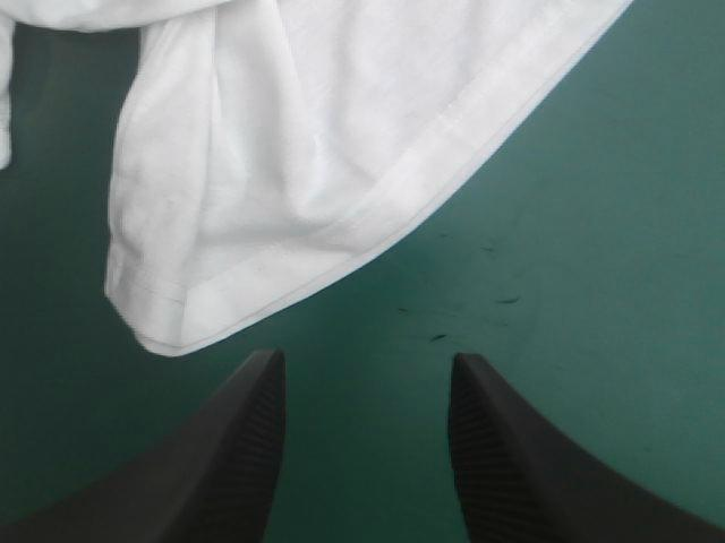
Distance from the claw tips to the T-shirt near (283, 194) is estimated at 115 millimetres.
